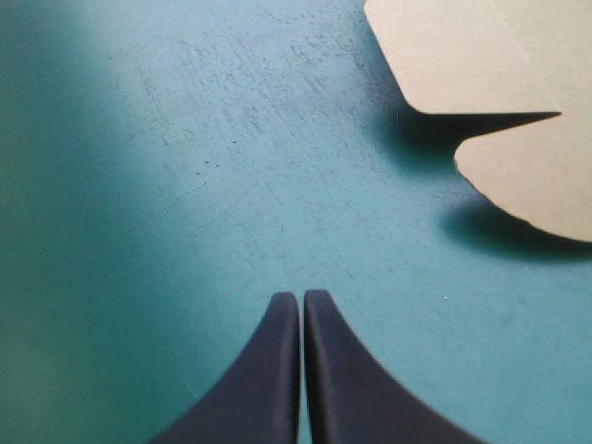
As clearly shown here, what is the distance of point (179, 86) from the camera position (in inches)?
17.78

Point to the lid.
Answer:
[511, 52]

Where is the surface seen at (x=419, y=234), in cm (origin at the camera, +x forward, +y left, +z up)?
(32.6, -8.5, -0.8)

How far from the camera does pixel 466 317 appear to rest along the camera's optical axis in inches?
11.33

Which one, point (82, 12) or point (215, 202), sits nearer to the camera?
point (215, 202)

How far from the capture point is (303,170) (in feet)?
1.219

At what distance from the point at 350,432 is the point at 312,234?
0.271 metres

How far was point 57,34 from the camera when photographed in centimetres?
53.0

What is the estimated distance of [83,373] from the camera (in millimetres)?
290

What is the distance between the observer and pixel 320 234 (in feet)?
1.094

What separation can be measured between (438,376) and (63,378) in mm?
218

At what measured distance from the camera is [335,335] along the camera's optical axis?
0.306ft

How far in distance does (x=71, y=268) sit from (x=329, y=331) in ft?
0.954

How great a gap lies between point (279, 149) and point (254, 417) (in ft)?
1.088

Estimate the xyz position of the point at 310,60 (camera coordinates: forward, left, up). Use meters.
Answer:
(0.458, -0.014, 0.158)

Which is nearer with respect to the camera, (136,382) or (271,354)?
(271,354)

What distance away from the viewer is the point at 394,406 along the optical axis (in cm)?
7.0

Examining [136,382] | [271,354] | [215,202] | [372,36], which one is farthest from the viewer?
[372,36]
